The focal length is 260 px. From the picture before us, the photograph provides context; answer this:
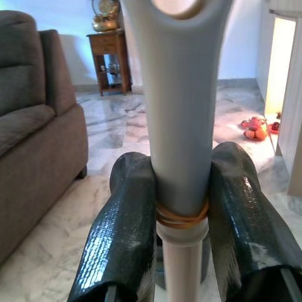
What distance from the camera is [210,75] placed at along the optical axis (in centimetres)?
6.6

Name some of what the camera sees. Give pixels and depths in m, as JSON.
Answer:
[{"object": "grey broom handle", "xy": [179, 107], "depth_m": 0.068}]

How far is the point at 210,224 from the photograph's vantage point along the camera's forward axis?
8.1 cm

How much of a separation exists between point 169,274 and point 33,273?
1.089m

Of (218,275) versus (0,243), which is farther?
(0,243)

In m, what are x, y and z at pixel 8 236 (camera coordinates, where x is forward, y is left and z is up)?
(0.964, 0.522, -0.314)

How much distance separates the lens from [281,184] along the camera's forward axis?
50.57 inches

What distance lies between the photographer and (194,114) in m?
0.070

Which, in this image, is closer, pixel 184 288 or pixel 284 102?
pixel 184 288

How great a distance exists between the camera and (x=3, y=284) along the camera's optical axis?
3.246ft

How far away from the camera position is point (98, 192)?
1.416m

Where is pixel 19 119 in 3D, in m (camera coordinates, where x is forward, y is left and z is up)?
(1.005, 0.504, 0.120)

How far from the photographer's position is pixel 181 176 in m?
0.081

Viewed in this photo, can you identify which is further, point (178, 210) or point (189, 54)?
point (178, 210)

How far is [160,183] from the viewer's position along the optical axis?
3.41 inches

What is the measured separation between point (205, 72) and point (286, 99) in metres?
1.497
